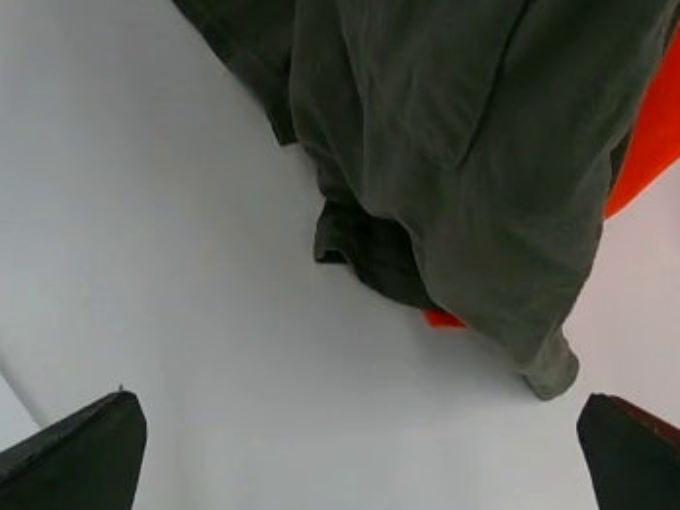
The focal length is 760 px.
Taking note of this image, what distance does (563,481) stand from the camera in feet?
1.360

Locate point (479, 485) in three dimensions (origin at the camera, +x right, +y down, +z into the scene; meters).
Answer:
(0.076, 0.126, 0.404)

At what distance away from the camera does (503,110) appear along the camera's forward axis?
0.230 m

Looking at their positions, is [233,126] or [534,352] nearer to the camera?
[534,352]

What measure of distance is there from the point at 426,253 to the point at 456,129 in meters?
0.075

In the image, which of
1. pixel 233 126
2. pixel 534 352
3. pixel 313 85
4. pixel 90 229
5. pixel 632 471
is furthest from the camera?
pixel 233 126

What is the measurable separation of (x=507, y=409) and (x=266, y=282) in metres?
0.157

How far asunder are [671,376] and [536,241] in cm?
27.4

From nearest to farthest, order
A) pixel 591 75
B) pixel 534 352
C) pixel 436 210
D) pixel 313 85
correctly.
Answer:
pixel 591 75 → pixel 436 210 → pixel 534 352 → pixel 313 85

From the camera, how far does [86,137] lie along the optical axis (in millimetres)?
465

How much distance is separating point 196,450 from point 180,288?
93mm

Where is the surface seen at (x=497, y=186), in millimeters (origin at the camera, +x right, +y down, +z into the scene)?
(50, -21, 242)

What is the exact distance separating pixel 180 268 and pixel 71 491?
32.6 centimetres

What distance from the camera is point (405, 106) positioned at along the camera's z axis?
0.270 m

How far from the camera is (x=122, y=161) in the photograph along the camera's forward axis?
0.462 meters

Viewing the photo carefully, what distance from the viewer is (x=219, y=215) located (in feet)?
1.499

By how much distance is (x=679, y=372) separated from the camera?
0.467m

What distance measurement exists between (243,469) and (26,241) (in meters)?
0.173

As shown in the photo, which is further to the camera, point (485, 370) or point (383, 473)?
point (485, 370)

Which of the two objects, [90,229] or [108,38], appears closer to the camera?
[90,229]

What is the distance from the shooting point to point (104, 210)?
1.456 ft

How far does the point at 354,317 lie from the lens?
440 mm

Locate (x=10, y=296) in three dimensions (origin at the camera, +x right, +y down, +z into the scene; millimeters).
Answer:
(-173, 22, 407)
